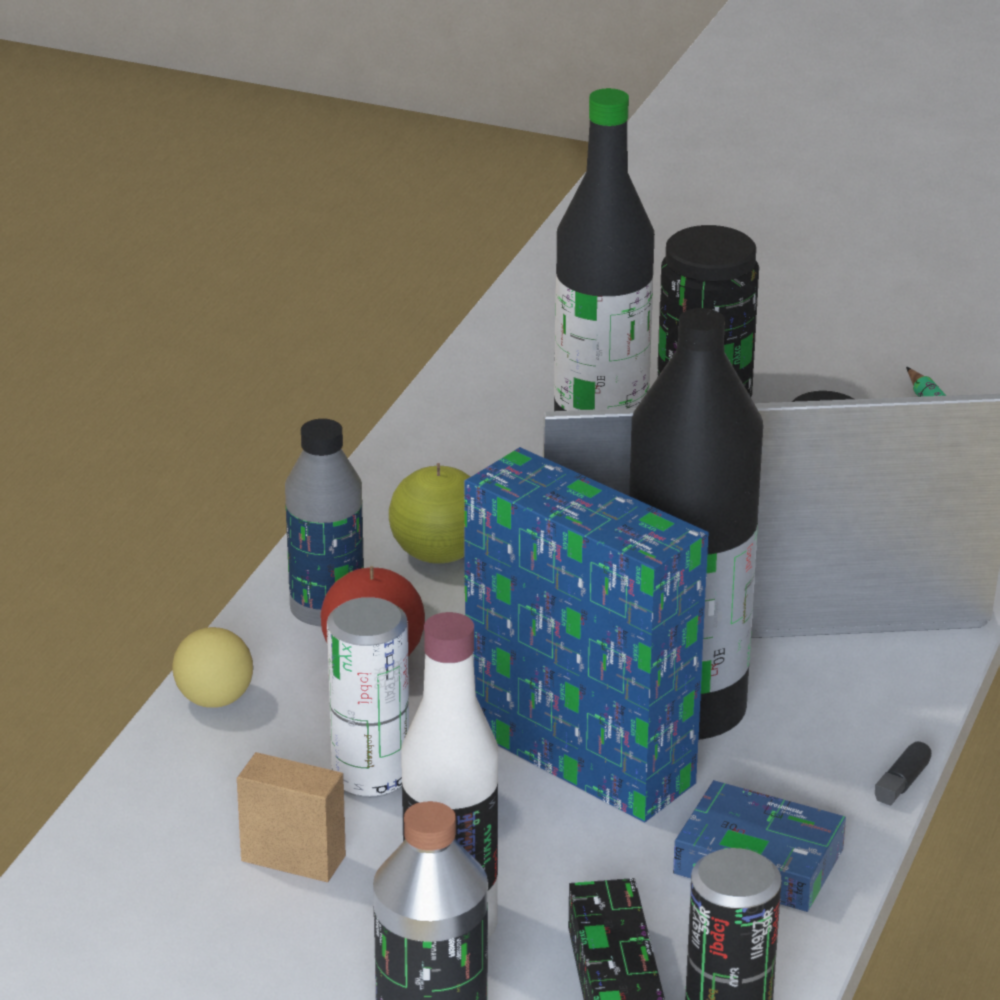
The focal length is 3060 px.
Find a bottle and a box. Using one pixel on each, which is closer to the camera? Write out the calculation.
Bottle: at (604, 275), depth ≈ 234.6 cm
Box: at (586, 630), depth ≈ 200.8 cm
Compare the depths: 200.8 < 234.6
Closer: box
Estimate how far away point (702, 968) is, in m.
1.815
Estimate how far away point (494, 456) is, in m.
2.443
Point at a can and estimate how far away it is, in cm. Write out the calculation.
Position in the image: (368, 694)
Opposite edges: (366, 597), (370, 797)
Size in the image = √((370 − 366)² + (797 − 597)²) = 200 px
True size ≈ 14.0 cm
Depth = focal length × true size ÷ size in the image = 3060 × 14.0 ÷ 200 = 214.2 cm
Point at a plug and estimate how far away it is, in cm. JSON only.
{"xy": [903, 772], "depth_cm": 207.1}
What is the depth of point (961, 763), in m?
3.408
